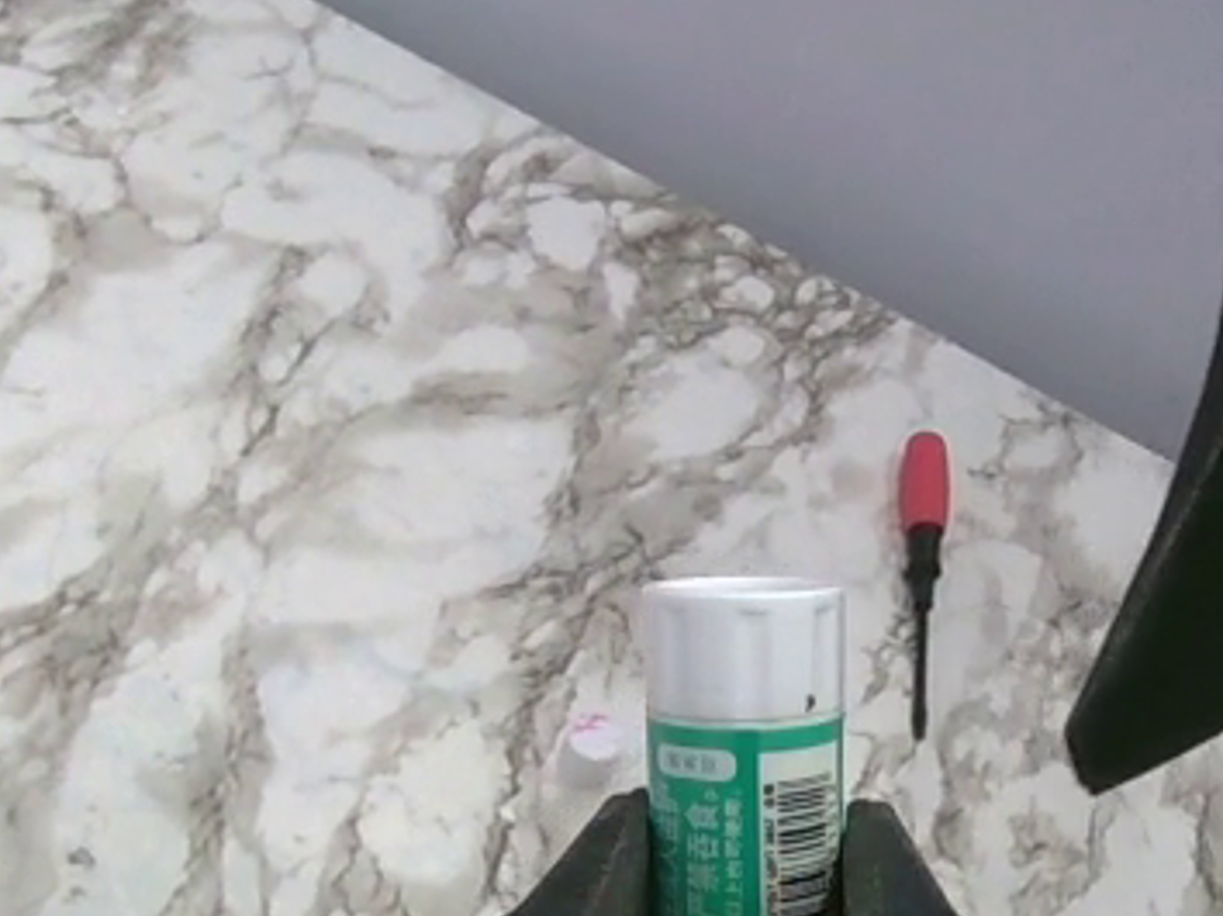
Query: What's the depth to the screwdriver at [924, 478] (centimeters)?
Result: Approximately 63.4 cm.
Query: What is the length of the small white cap at [741, 651] at its widest or tallest, whichever is longer (centimeters)?
Result: Approximately 1.9 cm.
Query: The small white cap at [741, 651] and the screwdriver at [924, 478]: distance (centimeters)?
Result: Approximately 52.1 cm.
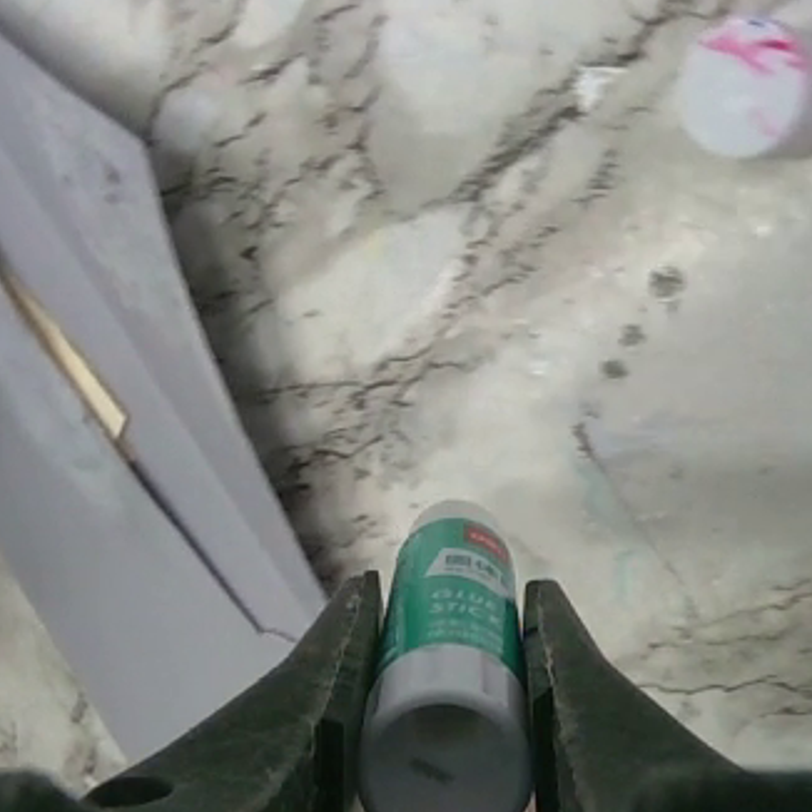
Query: What's the depth to the small white cap at [743, 83] (centimeters)?
Result: Approximately 14.0 cm.
